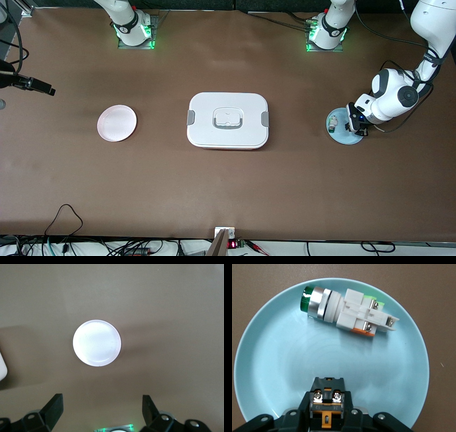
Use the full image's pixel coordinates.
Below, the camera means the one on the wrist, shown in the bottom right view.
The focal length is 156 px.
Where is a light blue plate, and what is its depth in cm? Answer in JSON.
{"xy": [280, 360], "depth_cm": 16.0}
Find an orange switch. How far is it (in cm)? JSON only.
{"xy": [327, 398], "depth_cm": 12.8}
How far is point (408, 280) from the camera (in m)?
0.162
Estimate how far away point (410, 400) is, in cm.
16.2
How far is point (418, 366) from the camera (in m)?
0.157
